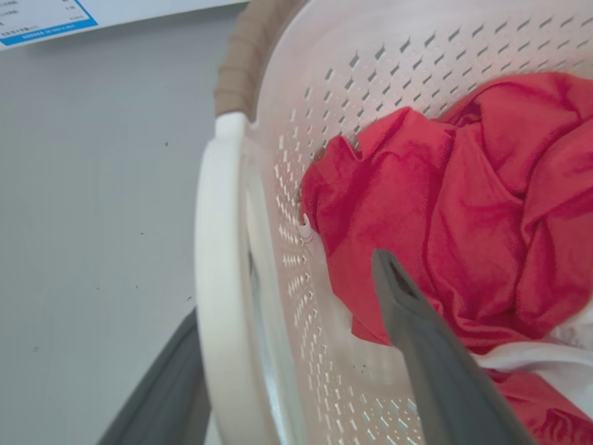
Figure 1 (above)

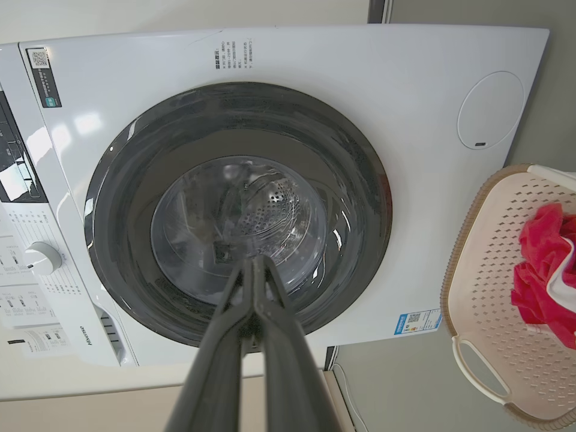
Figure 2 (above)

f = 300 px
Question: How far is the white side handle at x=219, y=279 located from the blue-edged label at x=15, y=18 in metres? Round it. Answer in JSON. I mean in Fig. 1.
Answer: {"value_m": 0.26}

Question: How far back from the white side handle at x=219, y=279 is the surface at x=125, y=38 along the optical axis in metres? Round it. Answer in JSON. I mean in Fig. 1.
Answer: {"value_m": 0.17}

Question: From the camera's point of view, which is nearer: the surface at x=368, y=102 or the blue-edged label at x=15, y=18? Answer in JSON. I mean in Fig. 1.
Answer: {"value": "surface at x=368, y=102"}

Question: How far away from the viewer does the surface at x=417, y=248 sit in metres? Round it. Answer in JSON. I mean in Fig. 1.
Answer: {"value_m": 0.18}

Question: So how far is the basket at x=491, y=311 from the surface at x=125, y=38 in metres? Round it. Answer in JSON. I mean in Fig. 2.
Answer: {"value_m": 0.64}

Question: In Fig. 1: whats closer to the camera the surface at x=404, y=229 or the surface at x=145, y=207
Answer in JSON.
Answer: {"value": "surface at x=404, y=229"}

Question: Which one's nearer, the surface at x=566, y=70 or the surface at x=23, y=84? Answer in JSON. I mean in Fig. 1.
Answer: {"value": "surface at x=566, y=70"}

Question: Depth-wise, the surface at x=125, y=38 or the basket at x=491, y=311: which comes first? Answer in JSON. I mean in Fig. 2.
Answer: {"value": "surface at x=125, y=38"}

